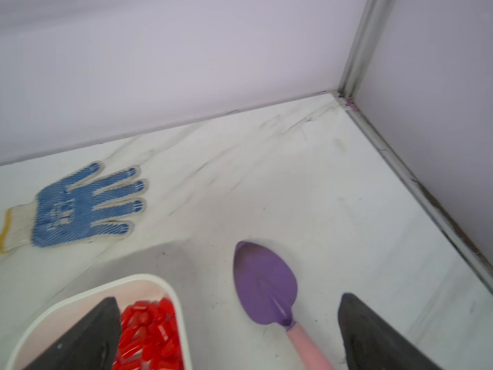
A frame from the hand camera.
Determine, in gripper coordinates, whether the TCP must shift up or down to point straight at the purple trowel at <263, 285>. down
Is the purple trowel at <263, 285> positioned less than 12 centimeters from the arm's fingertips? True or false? false
